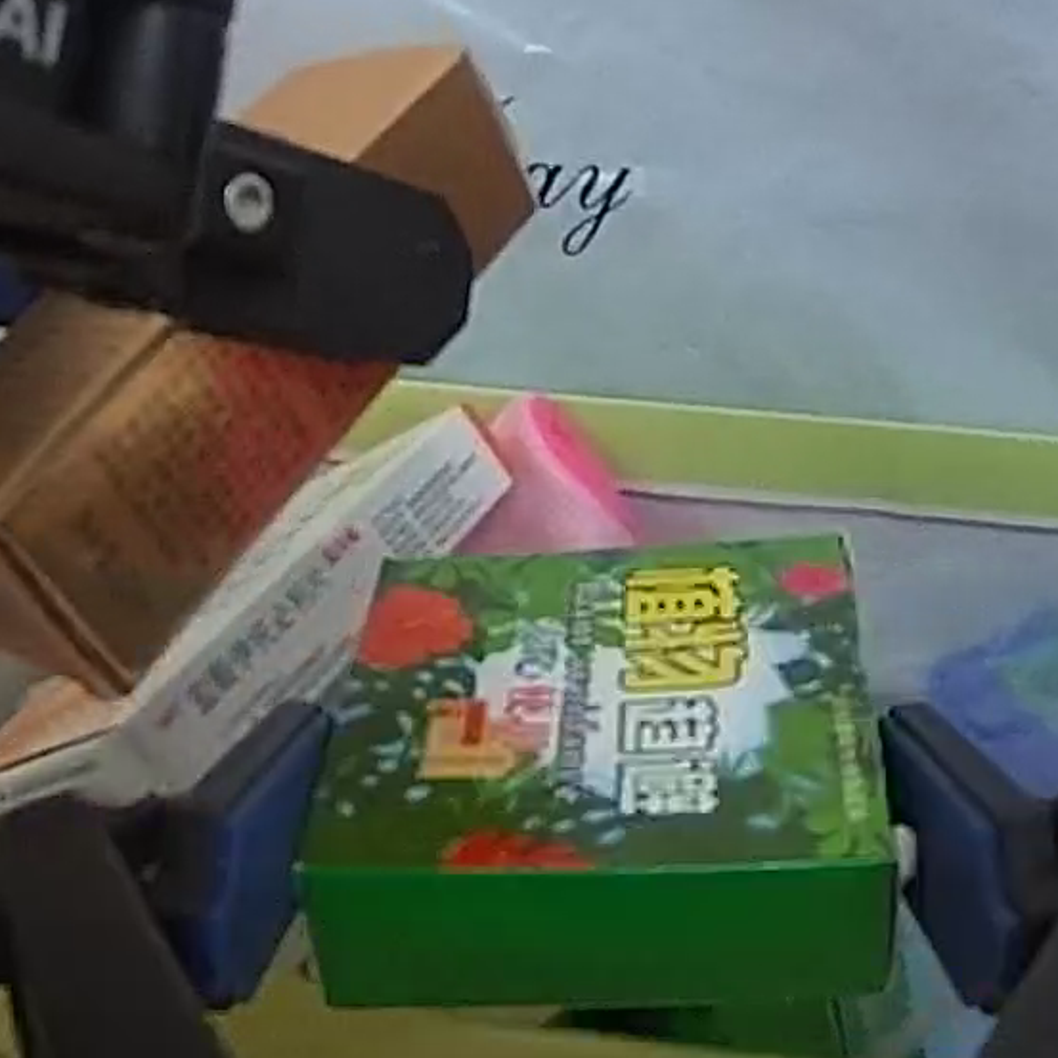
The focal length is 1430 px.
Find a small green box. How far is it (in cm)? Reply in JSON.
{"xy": [599, 781], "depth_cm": 12.5}
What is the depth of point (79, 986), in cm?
6.9
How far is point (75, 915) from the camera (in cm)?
7.7
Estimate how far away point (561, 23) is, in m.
0.306
